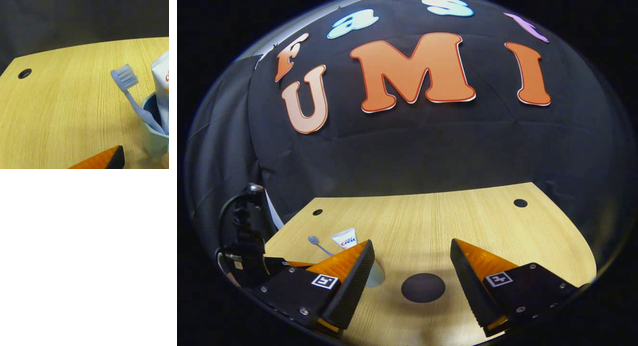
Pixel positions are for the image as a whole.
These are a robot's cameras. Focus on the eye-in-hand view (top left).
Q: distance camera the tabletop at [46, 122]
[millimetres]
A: That's 347 millimetres.
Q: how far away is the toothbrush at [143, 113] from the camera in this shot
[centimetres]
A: Its depth is about 14.1 centimetres.
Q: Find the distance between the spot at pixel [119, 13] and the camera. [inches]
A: Looks like 18.3 inches.
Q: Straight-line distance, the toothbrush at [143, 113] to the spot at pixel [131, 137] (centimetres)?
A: Around 14.1 centimetres.
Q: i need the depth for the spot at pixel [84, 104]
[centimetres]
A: The spot at pixel [84, 104] sits about 35.8 centimetres away.
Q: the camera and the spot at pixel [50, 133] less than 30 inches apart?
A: yes
